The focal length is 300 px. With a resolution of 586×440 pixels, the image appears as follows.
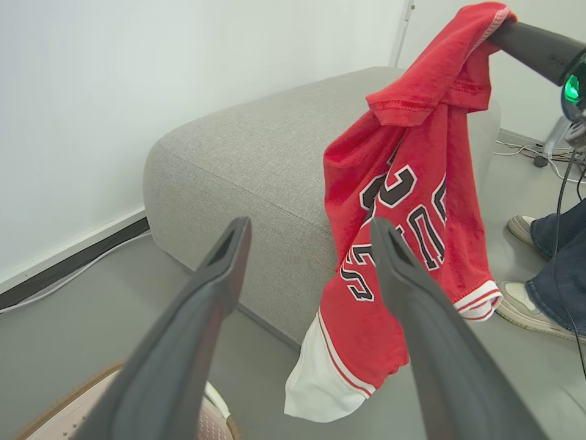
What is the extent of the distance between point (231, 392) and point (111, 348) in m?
0.221

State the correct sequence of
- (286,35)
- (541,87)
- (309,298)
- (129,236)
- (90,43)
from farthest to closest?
(541,87), (286,35), (129,236), (90,43), (309,298)

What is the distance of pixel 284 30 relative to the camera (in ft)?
2.695

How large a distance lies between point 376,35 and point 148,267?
1.428 meters

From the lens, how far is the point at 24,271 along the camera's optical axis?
538 millimetres

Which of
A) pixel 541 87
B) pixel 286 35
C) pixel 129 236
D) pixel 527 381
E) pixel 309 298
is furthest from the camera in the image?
pixel 541 87

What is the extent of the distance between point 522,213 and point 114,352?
1232 millimetres

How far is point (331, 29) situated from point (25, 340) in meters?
1.186

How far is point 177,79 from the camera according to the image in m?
0.632

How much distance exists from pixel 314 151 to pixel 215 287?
1.300 ft

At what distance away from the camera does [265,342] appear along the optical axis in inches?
21.29

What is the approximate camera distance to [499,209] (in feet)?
3.308

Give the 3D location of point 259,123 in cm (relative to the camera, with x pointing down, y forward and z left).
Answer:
(-16.8, 51.7, 5.8)

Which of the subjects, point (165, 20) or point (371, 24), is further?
point (371, 24)

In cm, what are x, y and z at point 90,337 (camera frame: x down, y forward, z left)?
(20.4, 51.6, 35.0)

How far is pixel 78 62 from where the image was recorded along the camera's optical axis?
47.3 cm

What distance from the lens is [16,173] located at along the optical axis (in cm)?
47.1

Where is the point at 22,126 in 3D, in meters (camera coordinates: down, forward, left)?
(-0.145, 0.450, 0.421)

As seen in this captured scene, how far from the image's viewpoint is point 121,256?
66.2cm

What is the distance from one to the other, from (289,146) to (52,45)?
0.392 m

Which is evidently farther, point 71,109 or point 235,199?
point 71,109

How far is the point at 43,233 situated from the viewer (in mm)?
548

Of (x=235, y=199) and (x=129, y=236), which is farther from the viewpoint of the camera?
(x=129, y=236)
